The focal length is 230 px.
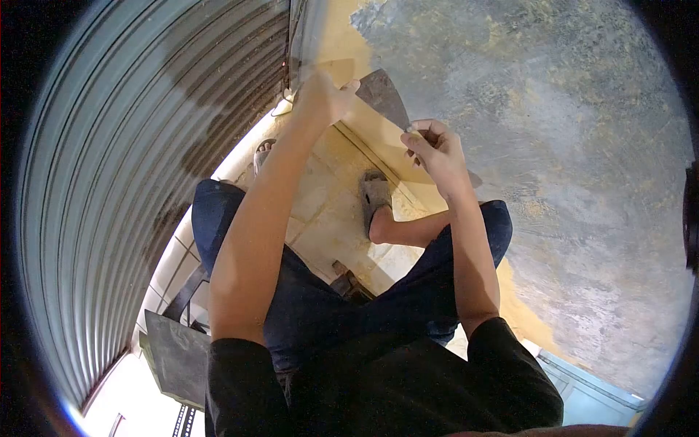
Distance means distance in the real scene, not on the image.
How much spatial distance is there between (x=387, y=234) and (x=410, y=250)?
20.4cm

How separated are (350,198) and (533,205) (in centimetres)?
60.5

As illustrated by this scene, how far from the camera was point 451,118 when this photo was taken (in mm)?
389

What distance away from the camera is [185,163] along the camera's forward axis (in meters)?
0.471

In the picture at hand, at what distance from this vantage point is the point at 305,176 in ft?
2.526

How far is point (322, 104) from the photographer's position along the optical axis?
216 mm

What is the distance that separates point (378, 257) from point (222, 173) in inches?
26.42

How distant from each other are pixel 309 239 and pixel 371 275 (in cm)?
28.2

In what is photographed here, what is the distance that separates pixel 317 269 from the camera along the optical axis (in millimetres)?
808

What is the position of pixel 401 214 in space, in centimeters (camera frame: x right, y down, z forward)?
(17.7, -1.8, 90.7)

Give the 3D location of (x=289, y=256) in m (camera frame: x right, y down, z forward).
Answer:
(-0.108, 0.058, 0.337)

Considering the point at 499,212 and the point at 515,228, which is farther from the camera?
the point at 515,228

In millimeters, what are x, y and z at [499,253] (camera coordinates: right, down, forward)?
(282, 69, 380)

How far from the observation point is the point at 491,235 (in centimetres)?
38.8

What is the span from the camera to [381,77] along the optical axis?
32.6 cm

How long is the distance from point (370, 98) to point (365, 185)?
0.452 metres

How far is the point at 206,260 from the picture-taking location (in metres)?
0.219

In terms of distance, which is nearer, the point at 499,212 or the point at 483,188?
the point at 499,212

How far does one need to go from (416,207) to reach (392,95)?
60.7cm

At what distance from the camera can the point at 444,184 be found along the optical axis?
0.305m
